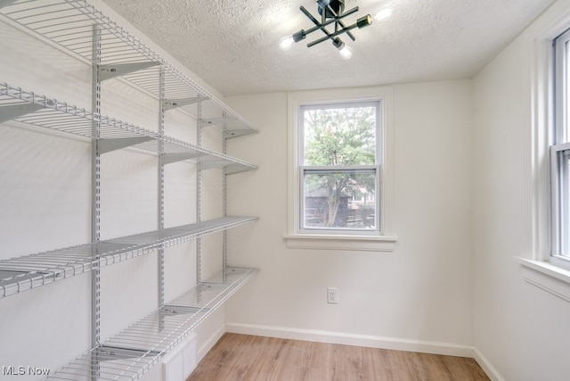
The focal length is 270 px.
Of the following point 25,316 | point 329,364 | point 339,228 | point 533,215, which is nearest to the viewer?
point 25,316

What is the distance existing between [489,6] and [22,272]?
2154 millimetres

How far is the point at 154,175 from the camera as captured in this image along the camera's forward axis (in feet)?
5.30

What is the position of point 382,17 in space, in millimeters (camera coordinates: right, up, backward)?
(435, 770, -1196)

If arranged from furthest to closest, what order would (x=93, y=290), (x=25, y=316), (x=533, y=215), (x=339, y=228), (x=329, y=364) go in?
(x=339, y=228), (x=329, y=364), (x=533, y=215), (x=93, y=290), (x=25, y=316)

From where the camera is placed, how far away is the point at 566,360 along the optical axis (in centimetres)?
126

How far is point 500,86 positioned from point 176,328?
2513 mm

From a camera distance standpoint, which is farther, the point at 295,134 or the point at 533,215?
the point at 295,134

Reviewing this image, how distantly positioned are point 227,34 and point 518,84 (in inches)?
68.9

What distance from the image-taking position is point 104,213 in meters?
1.26

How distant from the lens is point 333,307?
2.34 m

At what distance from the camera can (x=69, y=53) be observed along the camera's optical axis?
3.66 ft

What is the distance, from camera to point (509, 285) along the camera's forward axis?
169cm

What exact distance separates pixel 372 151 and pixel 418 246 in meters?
0.88

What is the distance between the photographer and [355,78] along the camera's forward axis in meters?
2.16

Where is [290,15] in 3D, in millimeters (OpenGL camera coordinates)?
(30, 892, -1372)

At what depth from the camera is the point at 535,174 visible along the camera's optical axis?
1495 mm

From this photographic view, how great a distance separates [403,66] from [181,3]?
1.51 meters

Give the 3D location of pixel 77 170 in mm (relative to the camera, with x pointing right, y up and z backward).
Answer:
(-878, 83, -1138)

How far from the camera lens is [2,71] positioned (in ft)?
2.93

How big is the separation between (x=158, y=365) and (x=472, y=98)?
2.91m

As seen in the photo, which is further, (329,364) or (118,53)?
(329,364)
